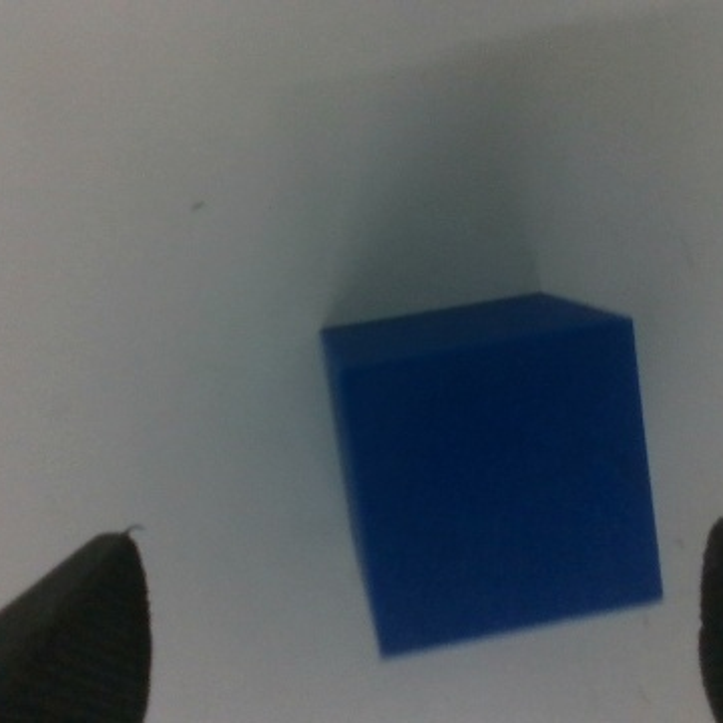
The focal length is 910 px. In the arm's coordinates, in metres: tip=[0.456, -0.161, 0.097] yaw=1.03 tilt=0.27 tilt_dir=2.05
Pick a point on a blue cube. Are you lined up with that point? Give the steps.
Blue cube: at (493, 472)
Where the gripper would land: (397, 515)
Offset right in the picture ≈ 0.016 m
Offset up in the picture ≈ 0.006 m
Picture right, in the arm's axes = (cos(yaw), sin(yaw)) = (cos(1.03), sin(1.03)) = (0.515, 0.857)
Picture up, in the arm's axes = (-sin(yaw), cos(yaw)) = (-0.857, 0.515)
Move = offset right × picture right + offset up × picture up = 0.016 × (0.515, 0.857) + 0.006 × (-0.857, 0.515) = (0.003, 0.017) m
New position = tip + move = (0.456, -0.161) + (0.003, 0.017) = (0.459, -0.144) m
Distance to move = √(0.003² + 0.017²) = 0.017 m
Lined up (within 0.02 m)? 0.017 < 0.02, so yes
